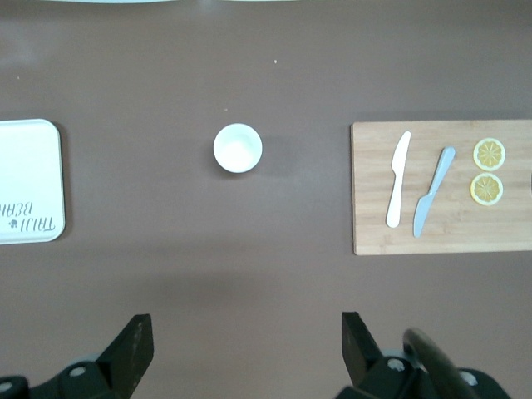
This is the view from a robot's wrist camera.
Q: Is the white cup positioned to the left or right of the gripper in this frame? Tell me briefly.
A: Should be left.
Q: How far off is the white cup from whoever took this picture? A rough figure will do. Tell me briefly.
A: About 55 cm from the camera.
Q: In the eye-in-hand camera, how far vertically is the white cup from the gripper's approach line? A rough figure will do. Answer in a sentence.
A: That's 11 cm up, gripper frame.
